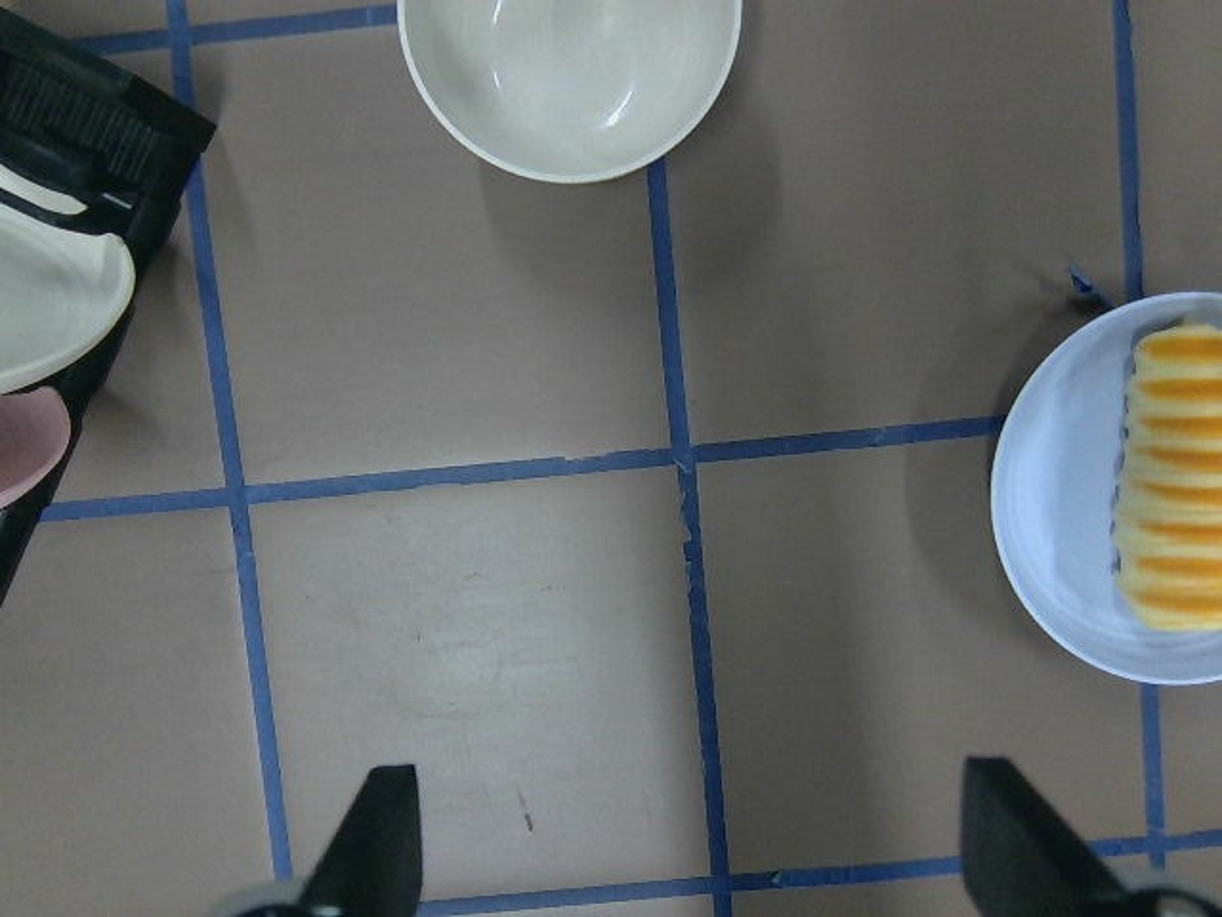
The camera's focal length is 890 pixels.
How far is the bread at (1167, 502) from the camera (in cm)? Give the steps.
Actual span ~ 15.0 cm
Edge pixels: (1167, 329), (1167, 629)
Span in the image = 629 - 329 = 300 px
Depth = focal length * actual span / span in the image = 890 * 15.0 / 300 = 44.5 cm
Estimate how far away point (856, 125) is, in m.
0.457
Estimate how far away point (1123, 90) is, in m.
0.455
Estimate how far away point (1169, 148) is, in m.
0.457
